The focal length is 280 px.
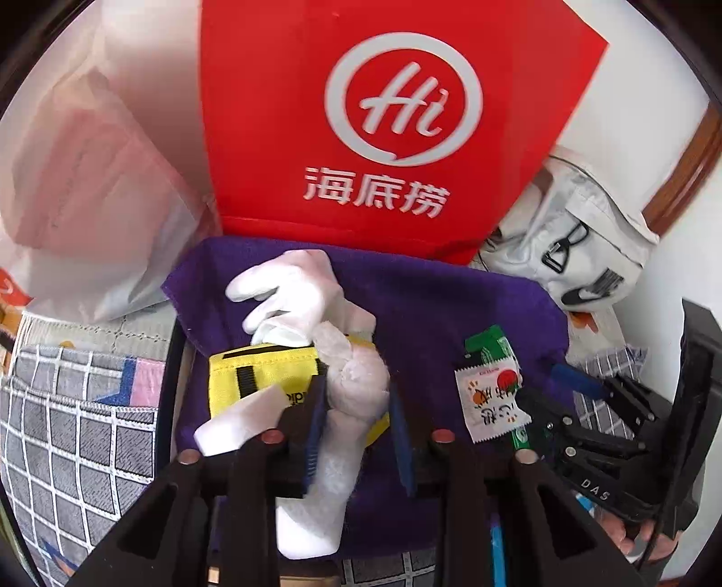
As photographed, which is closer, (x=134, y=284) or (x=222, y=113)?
(x=222, y=113)

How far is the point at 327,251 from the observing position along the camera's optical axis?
0.671 feet

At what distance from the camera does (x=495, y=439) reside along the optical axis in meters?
0.191

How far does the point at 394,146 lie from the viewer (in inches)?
5.47

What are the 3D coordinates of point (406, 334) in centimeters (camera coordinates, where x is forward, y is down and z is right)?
(22.2, 1.7, 4.0)

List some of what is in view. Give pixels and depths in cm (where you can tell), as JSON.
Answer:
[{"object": "white foam block", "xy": [239, 420], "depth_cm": 11.2}, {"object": "yellow pouch", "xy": [252, 375], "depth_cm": 14.7}, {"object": "white glove", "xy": [289, 289], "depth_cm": 15.6}, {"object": "white plastic bag", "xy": [90, 180]}, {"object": "purple towel", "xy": [451, 307], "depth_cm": 24.2}, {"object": "red paper bag", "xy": [383, 113], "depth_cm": 11.9}]

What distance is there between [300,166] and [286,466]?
155 mm

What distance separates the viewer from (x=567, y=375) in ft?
0.602

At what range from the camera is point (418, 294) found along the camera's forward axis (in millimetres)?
234

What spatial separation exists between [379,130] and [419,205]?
0.065 metres

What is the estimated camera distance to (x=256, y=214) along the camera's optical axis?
18.1 cm

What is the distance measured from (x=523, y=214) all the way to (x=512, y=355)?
13.6cm

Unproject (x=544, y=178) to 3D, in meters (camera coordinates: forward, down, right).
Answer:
(0.188, -0.124, 0.172)

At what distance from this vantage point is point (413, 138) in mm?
133

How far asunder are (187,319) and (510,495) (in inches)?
7.54

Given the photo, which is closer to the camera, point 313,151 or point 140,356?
point 313,151

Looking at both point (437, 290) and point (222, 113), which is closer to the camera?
point (222, 113)

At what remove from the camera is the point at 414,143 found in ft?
0.448
